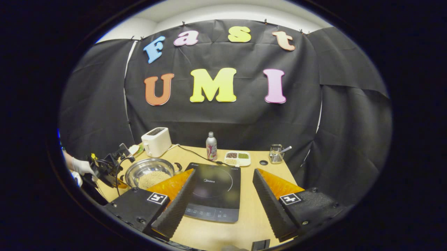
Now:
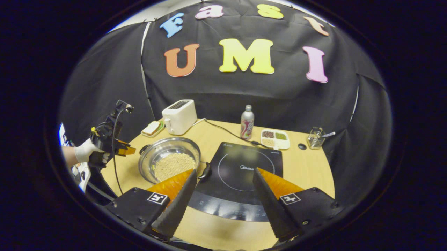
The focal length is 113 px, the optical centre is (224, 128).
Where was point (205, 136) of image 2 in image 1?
[178, 158]
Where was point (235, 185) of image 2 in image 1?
[199, 194]
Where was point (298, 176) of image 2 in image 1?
hidden
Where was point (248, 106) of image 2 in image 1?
[211, 133]
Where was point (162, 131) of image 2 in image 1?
[142, 153]
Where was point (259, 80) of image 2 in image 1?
[223, 108]
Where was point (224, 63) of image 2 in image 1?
[193, 94]
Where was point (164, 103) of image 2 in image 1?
[143, 128]
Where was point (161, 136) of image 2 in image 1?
[141, 157]
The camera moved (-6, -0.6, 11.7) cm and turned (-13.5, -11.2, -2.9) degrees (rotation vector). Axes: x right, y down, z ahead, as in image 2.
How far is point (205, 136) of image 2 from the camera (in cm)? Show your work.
Same point in image 1: (178, 158)
Lens distortion: too large to triangulate
Estimated depth ~ 62.0 cm
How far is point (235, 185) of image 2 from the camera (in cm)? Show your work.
Same point in image 1: (199, 194)
Lens distortion: too large to triangulate
Estimated depth ~ 29.7 cm
